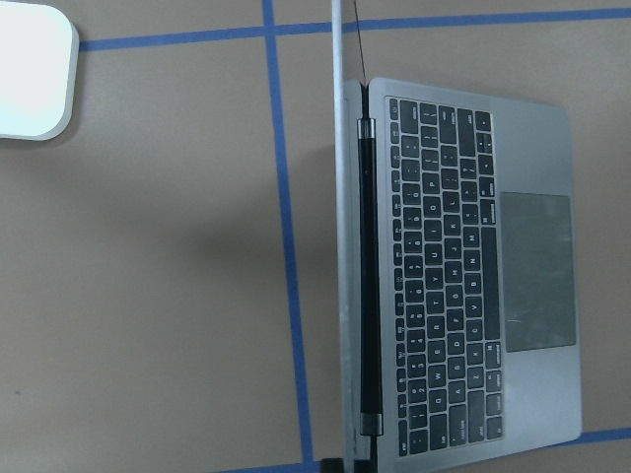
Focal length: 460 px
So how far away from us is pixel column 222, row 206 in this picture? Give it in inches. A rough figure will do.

16 inches

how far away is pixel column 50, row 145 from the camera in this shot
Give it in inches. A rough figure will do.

16 inches

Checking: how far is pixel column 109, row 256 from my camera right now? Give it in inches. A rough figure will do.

16 inches

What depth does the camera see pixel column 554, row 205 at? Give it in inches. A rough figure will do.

16 inches

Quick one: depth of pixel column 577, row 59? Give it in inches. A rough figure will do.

17 inches

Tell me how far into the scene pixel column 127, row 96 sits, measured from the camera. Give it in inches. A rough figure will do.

16 inches

